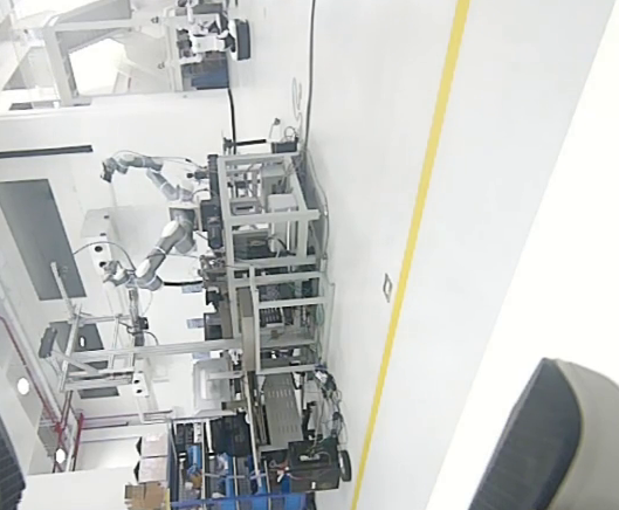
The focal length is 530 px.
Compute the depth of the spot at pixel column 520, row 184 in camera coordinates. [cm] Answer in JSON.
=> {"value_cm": 171}
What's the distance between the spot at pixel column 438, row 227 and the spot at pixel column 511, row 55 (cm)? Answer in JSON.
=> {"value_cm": 70}
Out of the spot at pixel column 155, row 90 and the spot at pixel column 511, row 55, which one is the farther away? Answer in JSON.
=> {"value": "spot at pixel column 155, row 90"}
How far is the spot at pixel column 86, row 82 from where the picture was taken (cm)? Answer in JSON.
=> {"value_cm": 633}
